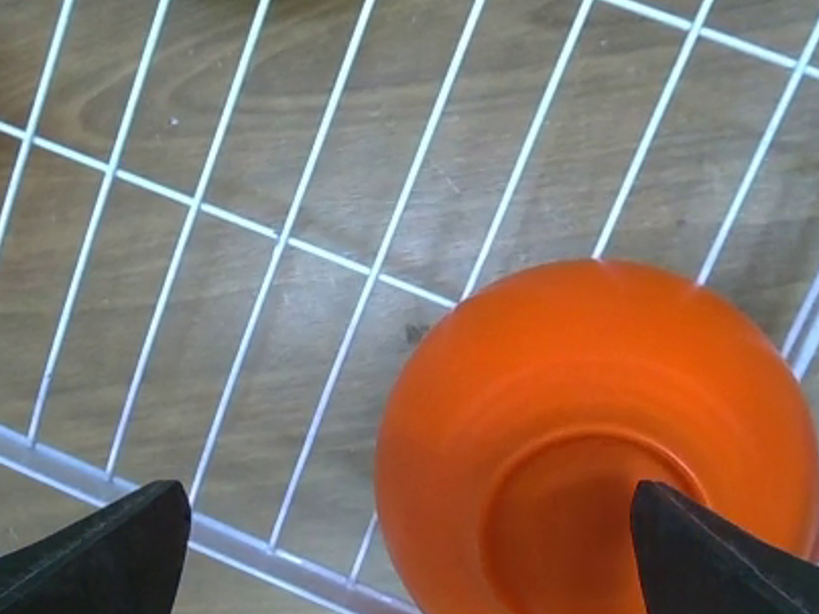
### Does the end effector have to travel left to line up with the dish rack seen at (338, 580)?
Yep

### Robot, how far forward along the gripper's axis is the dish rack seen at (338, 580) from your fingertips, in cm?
About 4.7 cm, forward only.

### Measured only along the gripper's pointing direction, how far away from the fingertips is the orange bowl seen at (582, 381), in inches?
About 1.0 in, forward only.

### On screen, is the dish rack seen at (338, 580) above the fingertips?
Nope.

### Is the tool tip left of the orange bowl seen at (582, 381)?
Yep

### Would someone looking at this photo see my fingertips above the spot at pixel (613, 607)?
Yep.

